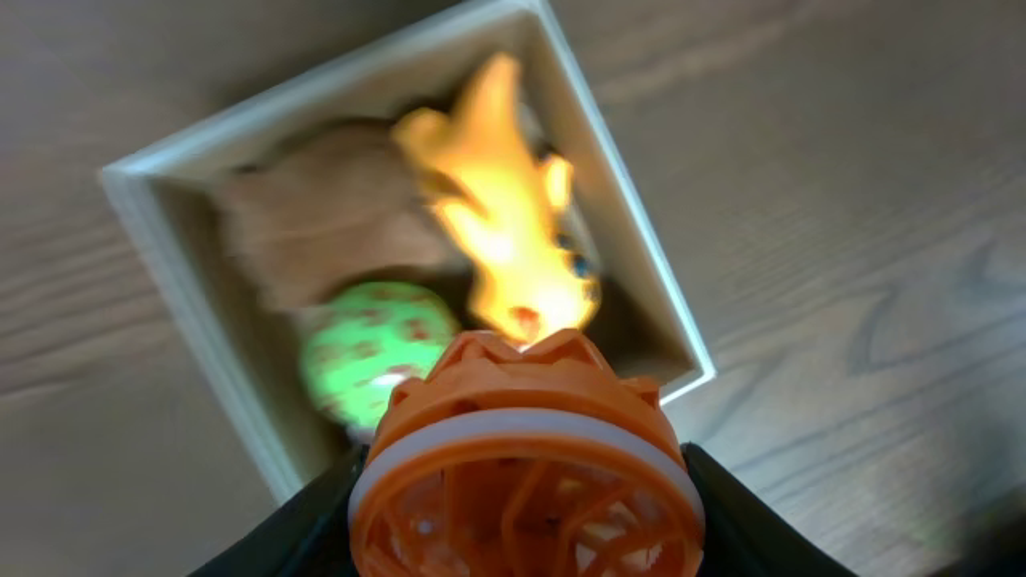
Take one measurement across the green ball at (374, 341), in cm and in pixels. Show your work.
Real size ≈ 6.7 cm
Opposite edges: (314, 402), (426, 290)
Size in pixels = sqrt((426 - 314)^2 + (402 - 290)^2) = 158 px
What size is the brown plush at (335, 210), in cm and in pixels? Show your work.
Real size ≈ 8.9 cm
Opposite edges: (227, 239), (416, 189)
Size in pixels = sqrt((416 - 227)^2 + (239 - 189)^2) = 196 px
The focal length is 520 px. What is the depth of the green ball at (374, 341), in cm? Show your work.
Depth = focal length * real size / size in pixels = 520 * 6.7 / 158 = 22.1 cm
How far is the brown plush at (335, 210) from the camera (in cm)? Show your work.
Depth = focal length * real size / size in pixels = 520 * 8.9 / 196 = 23.6 cm
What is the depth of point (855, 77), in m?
0.333
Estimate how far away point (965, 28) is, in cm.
33.8
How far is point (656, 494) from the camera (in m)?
0.068
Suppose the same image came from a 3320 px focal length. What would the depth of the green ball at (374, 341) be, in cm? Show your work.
Depth = focal length * real size / size in pixels = 3320 * 6.7 / 158 = 140.8 cm
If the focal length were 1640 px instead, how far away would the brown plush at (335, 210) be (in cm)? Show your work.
Depth = focal length * real size / size in pixels = 1640 * 8.9 / 196 = 74.5 cm
